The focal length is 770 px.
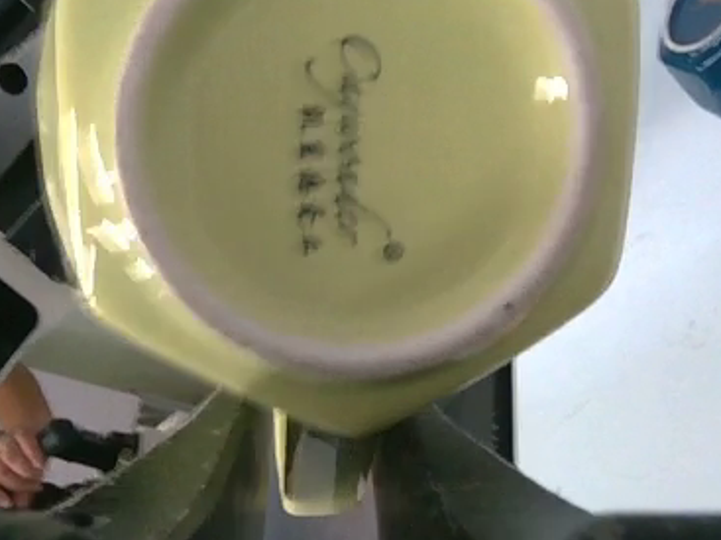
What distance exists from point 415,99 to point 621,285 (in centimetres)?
44.6

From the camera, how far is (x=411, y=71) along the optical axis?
0.08 m

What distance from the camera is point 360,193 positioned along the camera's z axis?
0.265ft

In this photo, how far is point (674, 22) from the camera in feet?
1.13

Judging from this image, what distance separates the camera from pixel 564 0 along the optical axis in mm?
78

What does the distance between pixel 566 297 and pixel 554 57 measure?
26mm

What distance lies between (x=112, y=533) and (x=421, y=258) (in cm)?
4.1

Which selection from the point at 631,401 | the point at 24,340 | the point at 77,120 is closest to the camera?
the point at 77,120

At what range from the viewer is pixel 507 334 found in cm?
8.4

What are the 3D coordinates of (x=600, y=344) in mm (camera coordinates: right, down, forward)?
(153, 48, 498)

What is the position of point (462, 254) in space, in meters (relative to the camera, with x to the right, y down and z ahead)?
(0.011, -0.002, 0.083)

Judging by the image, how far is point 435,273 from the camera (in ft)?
0.27

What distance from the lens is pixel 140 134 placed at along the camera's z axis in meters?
0.07

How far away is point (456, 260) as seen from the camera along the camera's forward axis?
0.08 metres

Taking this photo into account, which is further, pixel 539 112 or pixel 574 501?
pixel 574 501

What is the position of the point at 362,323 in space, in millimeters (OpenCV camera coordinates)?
(0, 6, 81)

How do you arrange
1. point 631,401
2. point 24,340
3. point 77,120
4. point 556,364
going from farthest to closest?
point 556,364, point 631,401, point 24,340, point 77,120

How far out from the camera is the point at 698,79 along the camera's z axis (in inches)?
13.14

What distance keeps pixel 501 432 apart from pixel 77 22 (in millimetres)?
522

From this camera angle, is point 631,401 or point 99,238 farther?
point 631,401

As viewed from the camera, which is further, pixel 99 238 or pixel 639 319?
pixel 639 319
